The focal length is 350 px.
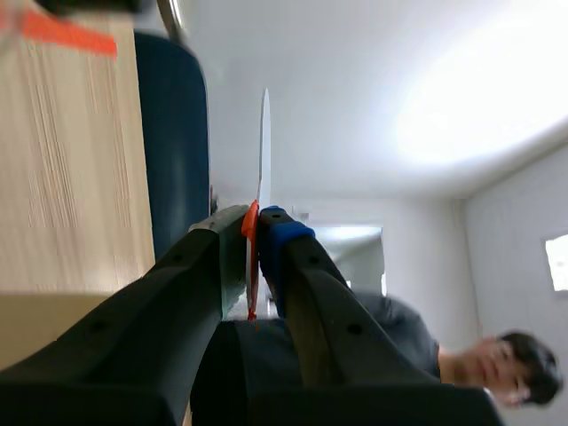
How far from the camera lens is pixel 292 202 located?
2729mm

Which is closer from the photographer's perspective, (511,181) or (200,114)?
(200,114)

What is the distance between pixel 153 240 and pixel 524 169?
7.497ft

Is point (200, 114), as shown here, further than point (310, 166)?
No

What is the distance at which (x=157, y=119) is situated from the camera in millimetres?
508

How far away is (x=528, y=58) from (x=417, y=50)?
16.44 inches

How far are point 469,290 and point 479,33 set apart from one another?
1977 mm

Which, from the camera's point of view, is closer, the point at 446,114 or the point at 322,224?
the point at 446,114

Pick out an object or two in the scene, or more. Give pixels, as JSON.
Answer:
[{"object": "person", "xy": [524, 372]}, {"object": "disc", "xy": [265, 151]}]

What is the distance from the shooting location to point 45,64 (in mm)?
265

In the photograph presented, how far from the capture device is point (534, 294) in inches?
79.18

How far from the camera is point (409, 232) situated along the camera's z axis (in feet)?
8.764

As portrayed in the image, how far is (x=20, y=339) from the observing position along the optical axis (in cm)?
16.8

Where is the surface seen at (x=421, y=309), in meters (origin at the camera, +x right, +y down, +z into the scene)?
(0.962, 0.721, 2.529)

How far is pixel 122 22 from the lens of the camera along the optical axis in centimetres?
39.8

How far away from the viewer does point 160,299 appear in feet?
0.236

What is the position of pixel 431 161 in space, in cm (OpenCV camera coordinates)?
(86.0, -30.1, 209.3)

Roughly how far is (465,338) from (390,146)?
1560 millimetres
